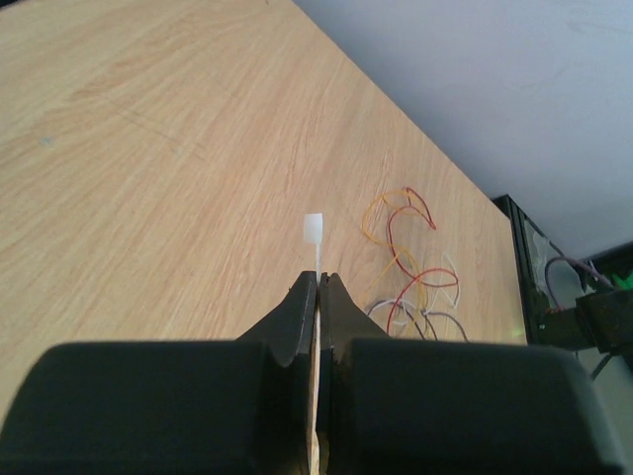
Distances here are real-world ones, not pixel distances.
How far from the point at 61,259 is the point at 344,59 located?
498 mm

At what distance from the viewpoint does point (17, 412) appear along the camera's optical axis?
0.031 m

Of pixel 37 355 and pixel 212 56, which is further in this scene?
pixel 212 56

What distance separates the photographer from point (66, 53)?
0.953ft

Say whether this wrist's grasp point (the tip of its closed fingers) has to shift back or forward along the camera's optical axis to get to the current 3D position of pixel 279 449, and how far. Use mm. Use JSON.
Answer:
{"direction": "back", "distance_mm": 96}

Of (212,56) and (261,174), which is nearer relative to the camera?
(261,174)

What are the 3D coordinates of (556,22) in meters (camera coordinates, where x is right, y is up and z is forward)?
(0.355, 0.320, 0.568)

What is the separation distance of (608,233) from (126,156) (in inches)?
36.98

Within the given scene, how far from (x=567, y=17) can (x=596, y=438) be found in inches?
28.27

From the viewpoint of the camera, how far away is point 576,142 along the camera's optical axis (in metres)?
0.695

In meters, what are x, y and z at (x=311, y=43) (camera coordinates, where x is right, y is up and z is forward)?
(-0.008, 0.275, 0.543)

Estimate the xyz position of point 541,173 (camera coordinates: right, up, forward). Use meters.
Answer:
(0.441, 0.127, 0.755)

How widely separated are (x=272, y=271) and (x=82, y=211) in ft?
0.486

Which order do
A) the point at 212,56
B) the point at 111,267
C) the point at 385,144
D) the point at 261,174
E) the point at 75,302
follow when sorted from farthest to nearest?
the point at 385,144 > the point at 212,56 > the point at 261,174 > the point at 111,267 > the point at 75,302

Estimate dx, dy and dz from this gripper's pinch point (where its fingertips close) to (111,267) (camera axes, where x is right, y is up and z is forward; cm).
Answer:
(-12.6, -0.1, 9.8)

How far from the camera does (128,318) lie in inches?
9.51

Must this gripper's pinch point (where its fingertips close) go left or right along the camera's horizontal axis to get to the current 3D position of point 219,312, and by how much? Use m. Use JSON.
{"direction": "left", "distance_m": 0.065}

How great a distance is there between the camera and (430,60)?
648mm

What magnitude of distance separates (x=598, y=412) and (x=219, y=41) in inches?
18.24

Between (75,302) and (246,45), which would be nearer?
(75,302)

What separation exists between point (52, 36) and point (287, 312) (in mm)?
319

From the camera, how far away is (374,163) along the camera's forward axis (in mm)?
517

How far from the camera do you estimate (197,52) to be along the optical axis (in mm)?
385

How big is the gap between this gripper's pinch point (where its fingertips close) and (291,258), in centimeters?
20.2

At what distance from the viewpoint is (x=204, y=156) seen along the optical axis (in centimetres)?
33.6

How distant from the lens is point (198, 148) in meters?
0.335

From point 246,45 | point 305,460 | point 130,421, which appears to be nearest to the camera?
point 130,421
